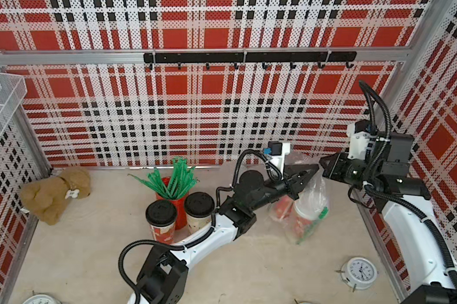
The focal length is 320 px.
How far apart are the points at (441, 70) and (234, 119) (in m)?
0.57
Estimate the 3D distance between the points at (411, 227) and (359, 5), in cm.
63.7
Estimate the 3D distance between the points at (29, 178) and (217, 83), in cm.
74.8
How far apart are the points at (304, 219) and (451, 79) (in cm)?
50.1
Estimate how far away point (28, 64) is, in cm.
94.5
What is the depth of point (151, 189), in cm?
95.1
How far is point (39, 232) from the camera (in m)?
1.06
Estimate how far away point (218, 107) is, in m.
1.08
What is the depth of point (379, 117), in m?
1.05
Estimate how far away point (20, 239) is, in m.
1.09
